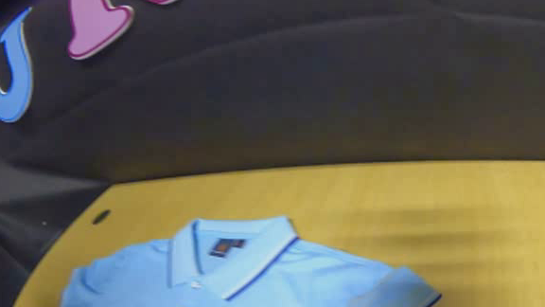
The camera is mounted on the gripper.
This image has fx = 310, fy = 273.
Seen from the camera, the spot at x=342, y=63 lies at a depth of thirty-one centimetres.
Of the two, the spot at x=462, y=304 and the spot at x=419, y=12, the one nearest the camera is the spot at x=462, y=304.
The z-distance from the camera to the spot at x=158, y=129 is forty-seven centimetres.
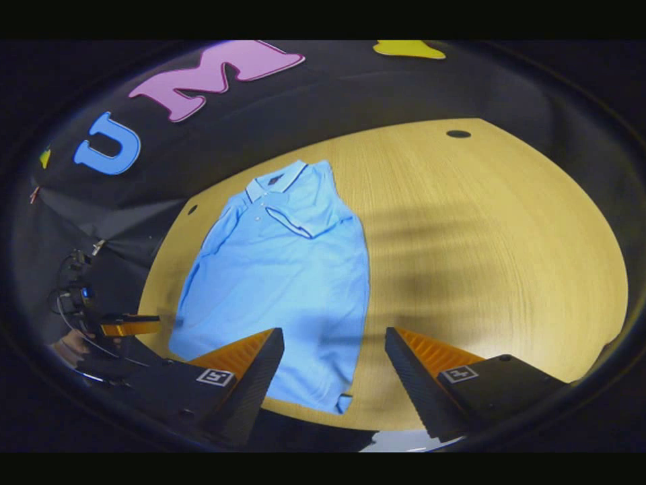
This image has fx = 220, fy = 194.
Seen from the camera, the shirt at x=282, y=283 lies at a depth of thirty-one centimetres.
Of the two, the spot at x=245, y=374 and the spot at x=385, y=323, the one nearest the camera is the spot at x=245, y=374.
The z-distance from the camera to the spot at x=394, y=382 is seventeen centimetres.
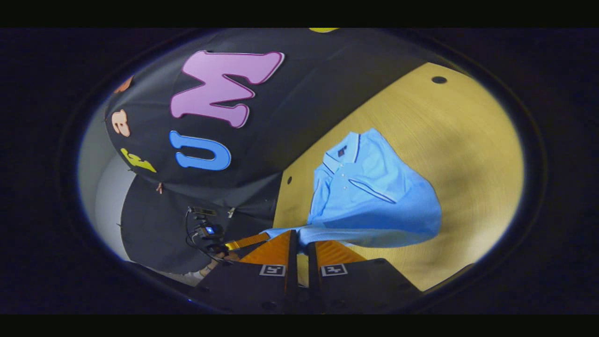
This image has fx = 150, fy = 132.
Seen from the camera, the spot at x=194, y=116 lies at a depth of forty-three centimetres.
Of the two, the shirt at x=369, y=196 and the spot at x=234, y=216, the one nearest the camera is the shirt at x=369, y=196.
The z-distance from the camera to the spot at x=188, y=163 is sixty-one centimetres.
